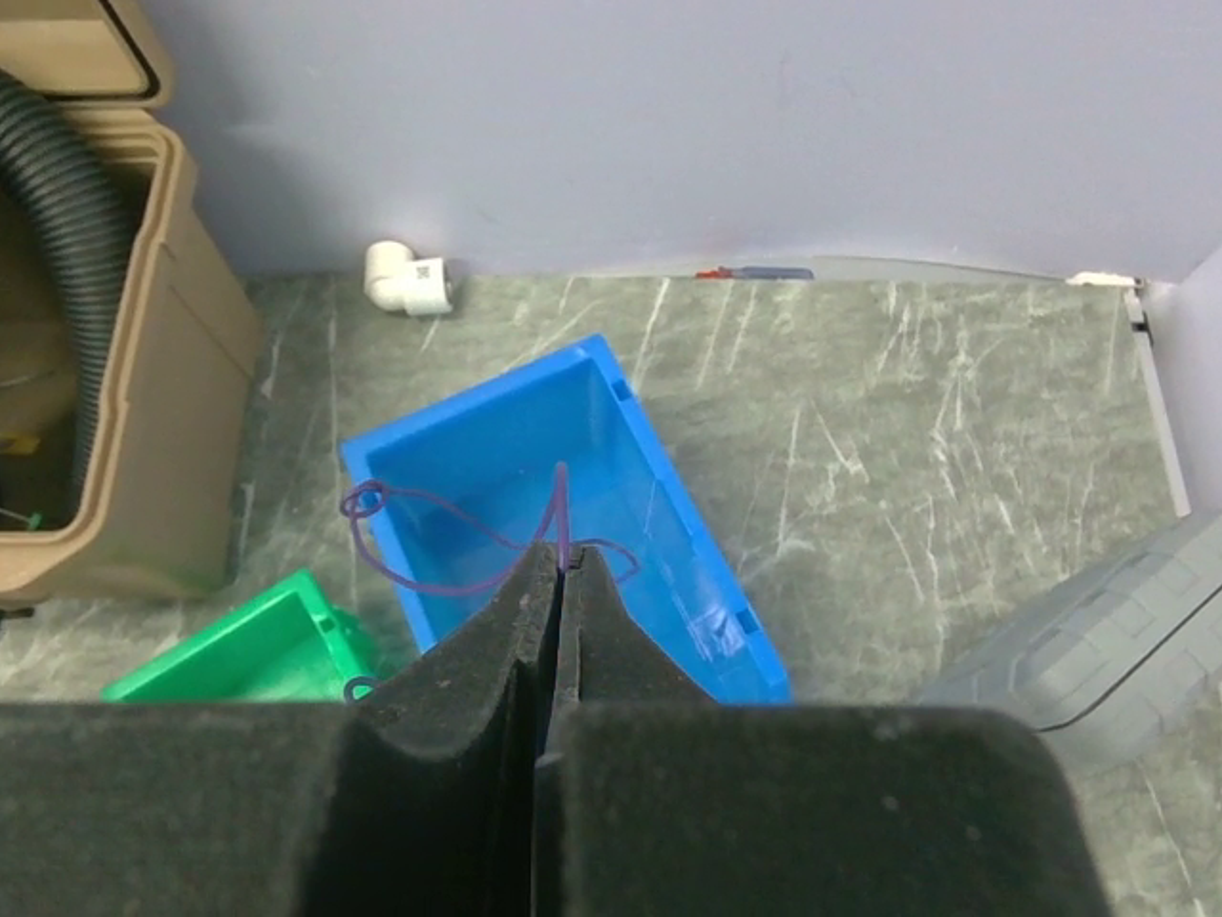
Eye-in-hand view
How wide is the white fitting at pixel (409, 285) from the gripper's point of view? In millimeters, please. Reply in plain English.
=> Edge to edge, the white fitting at pixel (409, 285) spans 59mm.
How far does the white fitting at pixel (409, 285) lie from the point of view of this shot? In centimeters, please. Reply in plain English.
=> The z-distance from the camera to the white fitting at pixel (409, 285) is 55.9cm.
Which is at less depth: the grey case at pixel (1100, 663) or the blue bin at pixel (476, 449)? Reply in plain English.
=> The nearer to the camera, of the grey case at pixel (1100, 663) and the blue bin at pixel (476, 449), is the grey case.
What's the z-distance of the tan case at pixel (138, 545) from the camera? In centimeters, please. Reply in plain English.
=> The distance between the lens and the tan case at pixel (138, 545) is 40.8cm.
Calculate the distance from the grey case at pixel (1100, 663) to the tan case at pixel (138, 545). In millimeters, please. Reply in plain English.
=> The direct distance between the grey case at pixel (1100, 663) and the tan case at pixel (138, 545) works out to 426mm.
